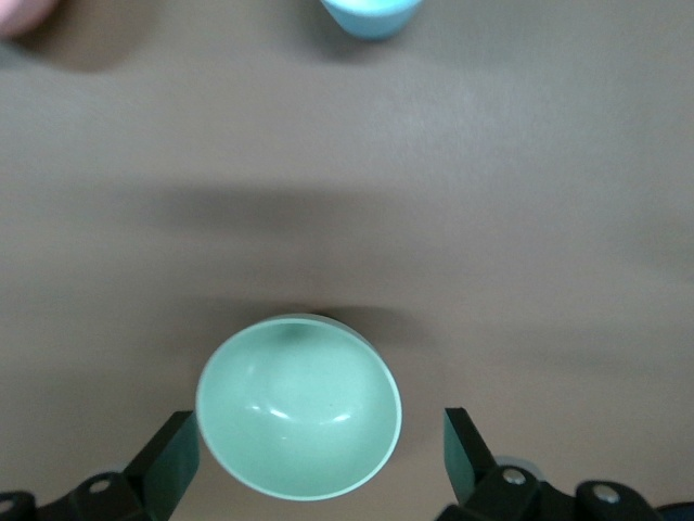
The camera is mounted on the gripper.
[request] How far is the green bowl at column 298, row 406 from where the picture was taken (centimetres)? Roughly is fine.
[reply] 33 cm
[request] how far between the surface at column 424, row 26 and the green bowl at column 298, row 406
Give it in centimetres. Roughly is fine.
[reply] 28 cm
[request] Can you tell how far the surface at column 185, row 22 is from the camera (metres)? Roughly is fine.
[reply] 0.27 m
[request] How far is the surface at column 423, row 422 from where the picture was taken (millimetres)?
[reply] 331 mm
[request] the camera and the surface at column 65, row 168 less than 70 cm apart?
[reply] yes
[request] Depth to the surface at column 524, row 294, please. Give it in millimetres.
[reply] 301 mm
